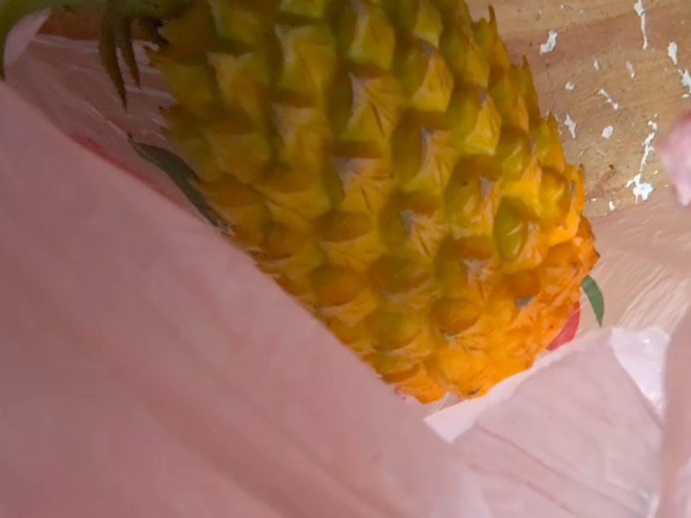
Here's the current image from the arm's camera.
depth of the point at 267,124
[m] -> 0.131 meters
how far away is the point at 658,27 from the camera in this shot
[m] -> 0.240 meters
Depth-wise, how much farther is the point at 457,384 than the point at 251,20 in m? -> 0.023 meters
